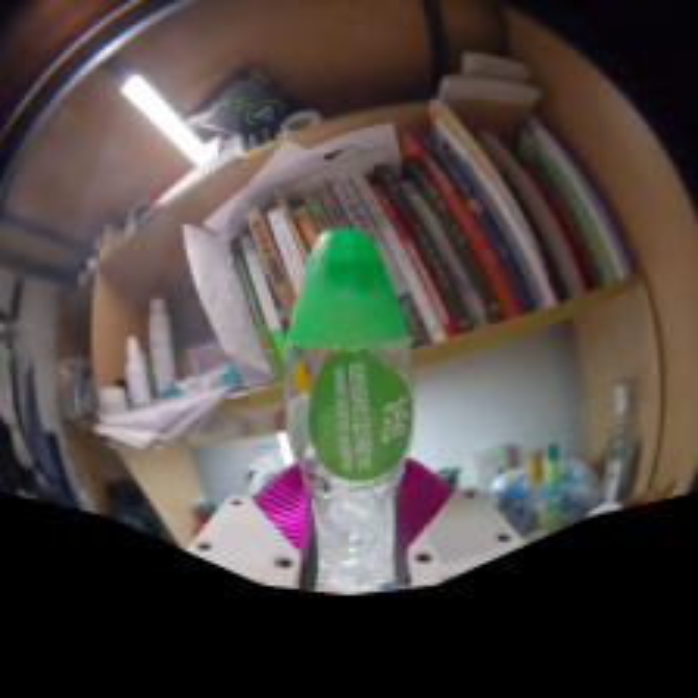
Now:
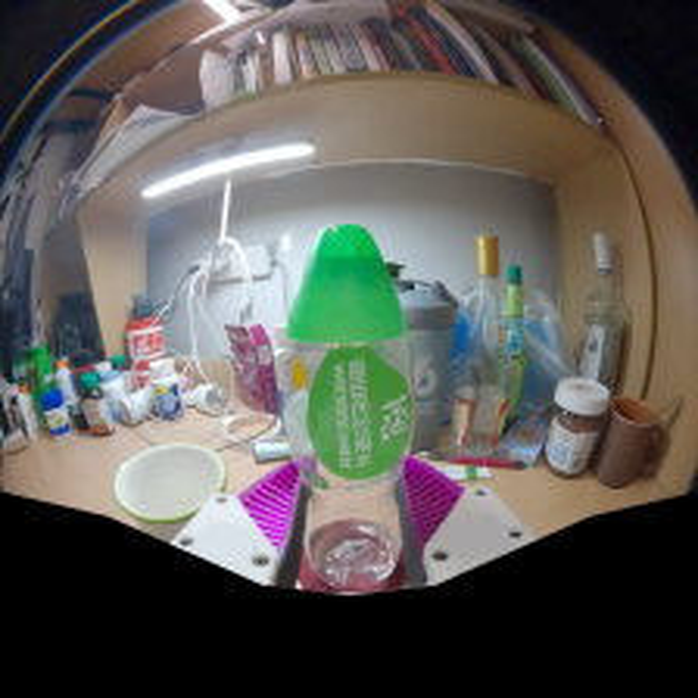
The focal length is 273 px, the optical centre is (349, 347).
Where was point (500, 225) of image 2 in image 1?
[525, 368]
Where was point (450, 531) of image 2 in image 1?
on the gripper
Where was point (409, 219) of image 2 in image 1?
[446, 392]
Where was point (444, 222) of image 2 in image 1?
[477, 386]
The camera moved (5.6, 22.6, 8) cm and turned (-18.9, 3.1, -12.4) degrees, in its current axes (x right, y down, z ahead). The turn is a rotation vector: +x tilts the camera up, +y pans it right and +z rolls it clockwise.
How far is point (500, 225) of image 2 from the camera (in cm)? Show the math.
Match in image 1: (525, 368)
Lens distortion: too large to triangulate
Estimated depth ~ 50.2 cm
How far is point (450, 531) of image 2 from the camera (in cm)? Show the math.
Match in image 1: it moves with the camera, so can't triangulate
Estimated depth ~ 7.0 cm
